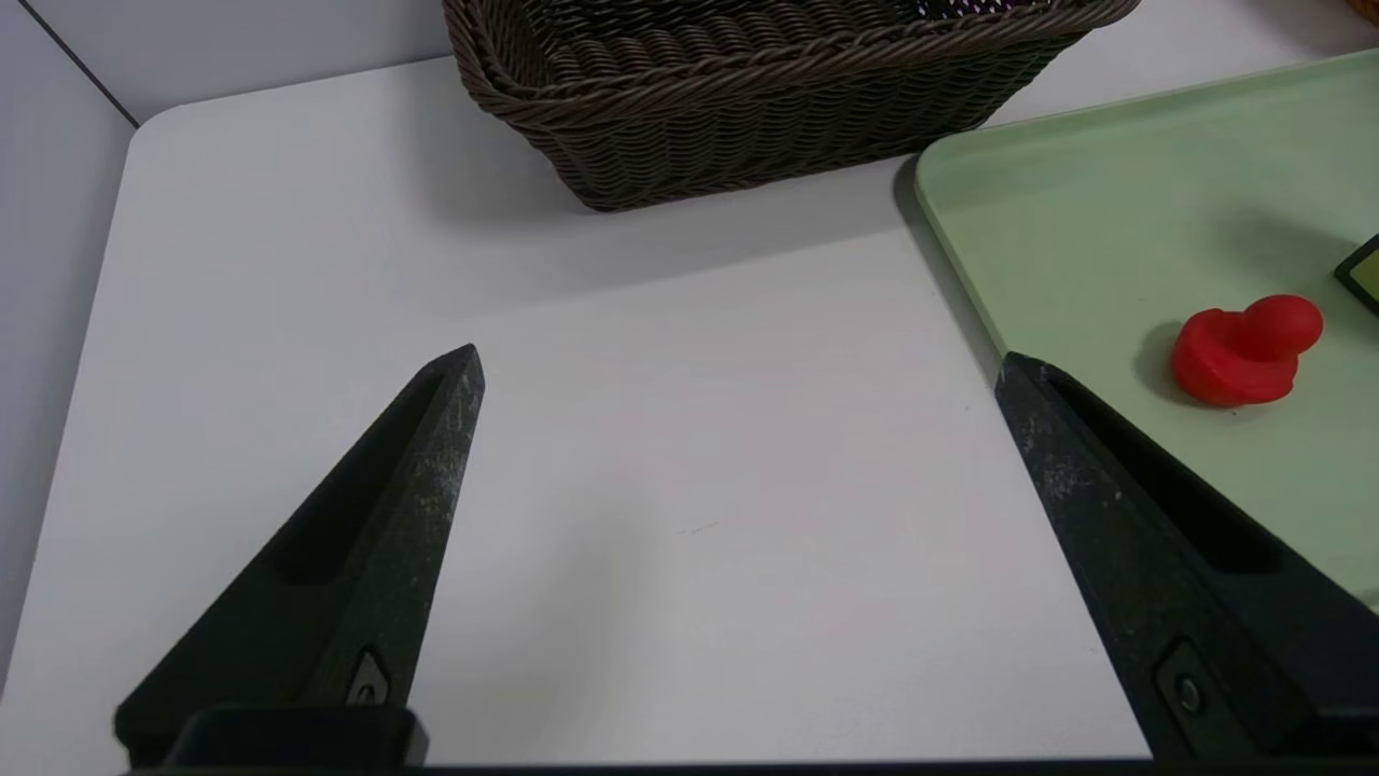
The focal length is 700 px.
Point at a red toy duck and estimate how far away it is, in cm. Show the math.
Position in the image: (1237, 348)
Opposite edges: (1240, 312), (1260, 403)
Apparent size = sqrt((1260 - 1240)^2 + (403 - 312)^2) = 93 px
Physical size: about 3.8 cm
Depth = focal length * physical size / apparent size = 700 * 3.8 / 93 = 28.6 cm
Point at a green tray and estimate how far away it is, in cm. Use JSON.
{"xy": [1132, 213], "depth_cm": 35.1}
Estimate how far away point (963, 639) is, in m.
0.26
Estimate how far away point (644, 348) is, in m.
0.33
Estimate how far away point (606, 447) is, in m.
0.30
